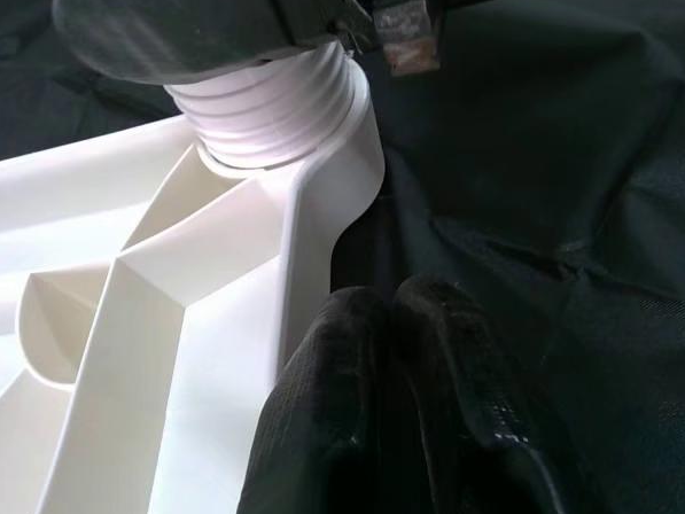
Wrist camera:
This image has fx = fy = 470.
The point at (349, 203) sits 0.130 m from the camera.
The point at (671, 449) sits 0.091 m from the camera.
The point at (490, 216) sits 0.137 m from the camera.
The point at (340, 138) sits 0.120 m from the camera.
The point at (660, 184) sits 0.125 m from the camera.
The point at (661, 511) sits 0.087 m from the camera.
